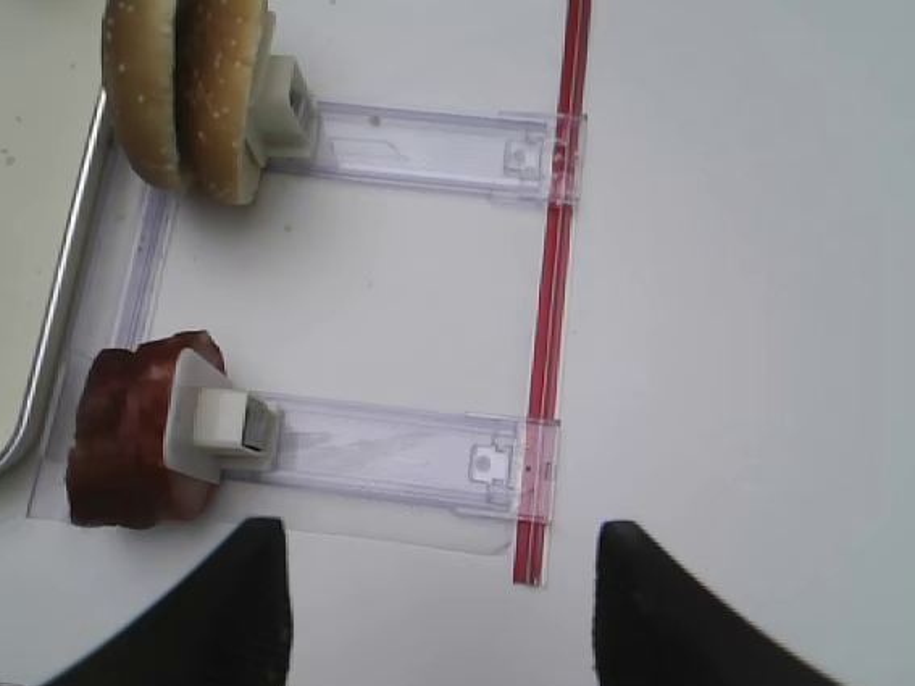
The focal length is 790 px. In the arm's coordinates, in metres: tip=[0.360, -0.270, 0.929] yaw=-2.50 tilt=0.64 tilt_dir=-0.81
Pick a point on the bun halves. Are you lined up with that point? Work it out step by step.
Bun halves: pixel (188, 89)
Where the gripper would land if lowered vertically: (477, 572)
Gap right in the image: about -0.092 m
Gap up in the image: about 0.152 m
Image right, in the arm's axes = (cos(yaw), sin(yaw)) = (cos(-2.50), sin(-2.50)) = (-0.801, -0.598)
Image up, in the arm's axes = (-sin(yaw), cos(yaw)) = (0.598, -0.801)
Move = gap right * image right + gap up * image up = -0.092 * (-0.801, -0.598) + 0.152 * (0.598, -0.801) = (0.165, -0.067) m
Goal = tip + move = (0.360, -0.270) + (0.165, -0.067) = (0.525, -0.337) m
Length of the move = sqrt(0.165^2 + (-0.067)^2) = 0.178 m
Lined up (within 0.02 m)? 0.178 >= 0.02, so no
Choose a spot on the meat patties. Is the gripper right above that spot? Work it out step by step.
Meat patties: pixel (125, 435)
Where the gripper would land if lowered vertically: (477, 572)
Gap right in the image: about -0.106 m
Gap up in the image: about 0.040 m
Image right, in the arm's axes = (cos(yaw), sin(yaw)) = (cos(-2.50), sin(-2.50)) = (-0.801, -0.598)
Image up, in the arm's axes = (-sin(yaw), cos(yaw)) = (0.598, -0.801)
Move = gap right * image right + gap up * image up = -0.106 * (-0.801, -0.598) + 0.040 * (0.598, -0.801) = (0.109, 0.031) m
Goal = tip + move = (0.360, -0.270) + (0.109, 0.031) = (0.469, -0.239) m
Length of the move = sqrt(0.109^2 + 0.031^2) = 0.113 m
Lined up (within 0.02 m)? 0.113 >= 0.02, so no
